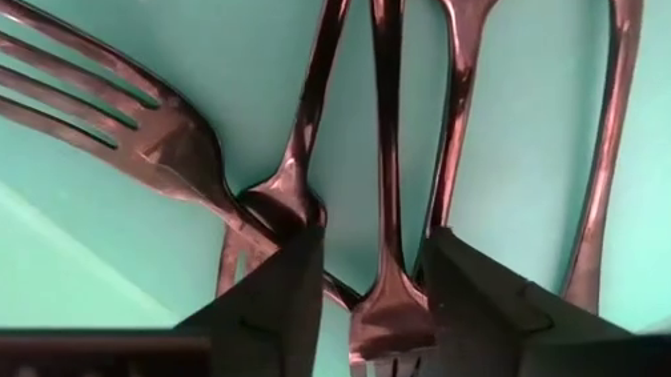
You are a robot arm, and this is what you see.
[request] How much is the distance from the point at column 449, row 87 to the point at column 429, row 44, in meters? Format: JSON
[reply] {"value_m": 0.011}
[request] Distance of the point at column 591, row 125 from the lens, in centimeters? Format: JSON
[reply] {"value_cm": 10.9}
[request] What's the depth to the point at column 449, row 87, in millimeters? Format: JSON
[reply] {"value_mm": 96}
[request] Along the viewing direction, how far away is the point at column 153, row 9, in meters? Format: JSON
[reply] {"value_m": 0.085}
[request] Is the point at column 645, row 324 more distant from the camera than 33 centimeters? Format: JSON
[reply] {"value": false}
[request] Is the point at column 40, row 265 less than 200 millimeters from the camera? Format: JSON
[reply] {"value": true}
